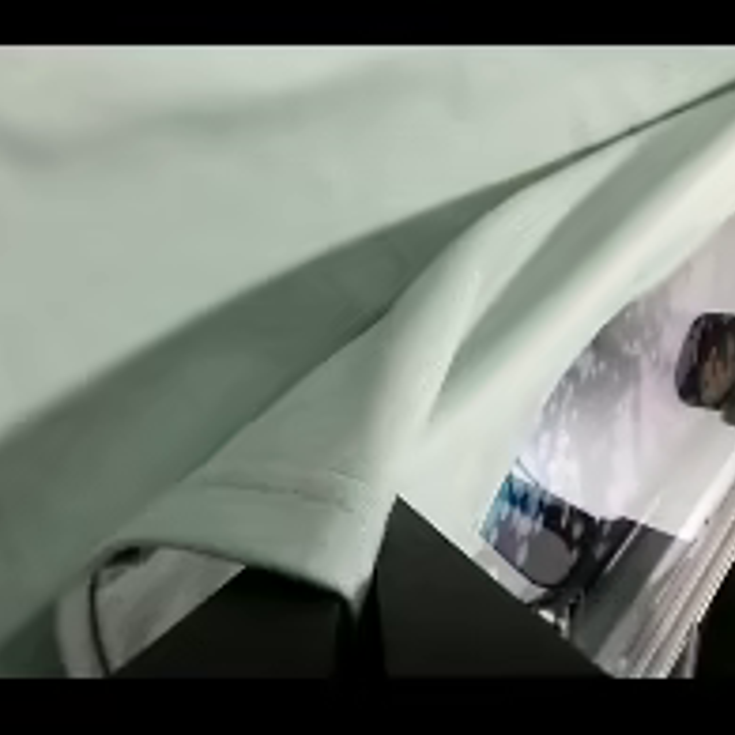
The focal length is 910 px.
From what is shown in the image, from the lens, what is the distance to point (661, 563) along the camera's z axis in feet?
2.143

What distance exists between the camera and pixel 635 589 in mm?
613

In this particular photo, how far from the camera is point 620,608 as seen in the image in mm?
601

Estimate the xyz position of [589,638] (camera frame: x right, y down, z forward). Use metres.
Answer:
(0.140, 0.171, 0.568)

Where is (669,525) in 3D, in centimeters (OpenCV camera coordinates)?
(21.5, 11.3, 64.6)

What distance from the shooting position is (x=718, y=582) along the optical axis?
75.0 cm

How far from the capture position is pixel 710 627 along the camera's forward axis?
0.752 meters

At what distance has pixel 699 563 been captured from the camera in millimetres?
757

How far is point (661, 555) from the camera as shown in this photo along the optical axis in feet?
2.127

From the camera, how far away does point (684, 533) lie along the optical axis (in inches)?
26.79

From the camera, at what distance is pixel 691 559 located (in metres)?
0.743
